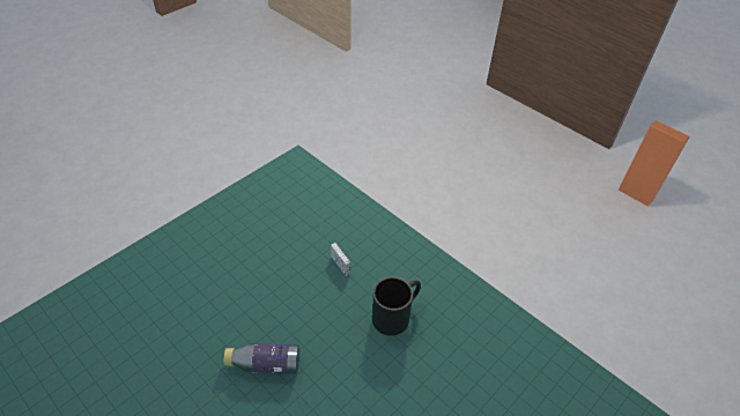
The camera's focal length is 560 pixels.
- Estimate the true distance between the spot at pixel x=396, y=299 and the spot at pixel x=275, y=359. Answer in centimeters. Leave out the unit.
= 26.3
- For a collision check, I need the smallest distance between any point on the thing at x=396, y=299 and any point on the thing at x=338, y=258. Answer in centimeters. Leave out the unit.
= 9.8
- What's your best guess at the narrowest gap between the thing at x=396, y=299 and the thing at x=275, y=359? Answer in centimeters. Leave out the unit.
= 15.0
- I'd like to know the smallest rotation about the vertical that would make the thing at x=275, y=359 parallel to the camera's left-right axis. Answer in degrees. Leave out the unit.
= 2
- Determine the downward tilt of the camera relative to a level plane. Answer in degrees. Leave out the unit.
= 47
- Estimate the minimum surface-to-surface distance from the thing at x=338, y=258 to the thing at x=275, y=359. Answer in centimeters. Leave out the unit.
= 19.5
